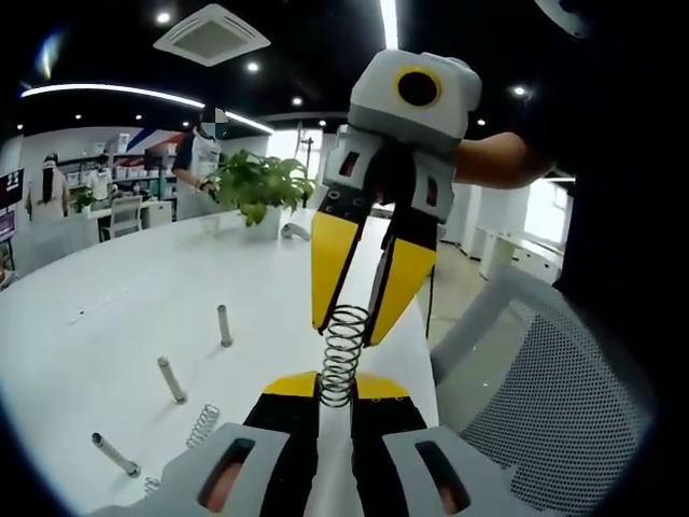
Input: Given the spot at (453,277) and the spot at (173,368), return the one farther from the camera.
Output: the spot at (453,277)
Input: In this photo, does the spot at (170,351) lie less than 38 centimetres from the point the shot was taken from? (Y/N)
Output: Y
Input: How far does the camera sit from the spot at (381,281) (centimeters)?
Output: 8.8 centimetres
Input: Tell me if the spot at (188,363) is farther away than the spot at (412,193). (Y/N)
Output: Y
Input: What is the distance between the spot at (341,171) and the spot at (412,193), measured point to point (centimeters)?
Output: 3.9 centimetres
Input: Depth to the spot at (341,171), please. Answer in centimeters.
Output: 11.2 centimetres
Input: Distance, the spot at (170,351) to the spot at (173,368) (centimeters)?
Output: 3.4 centimetres
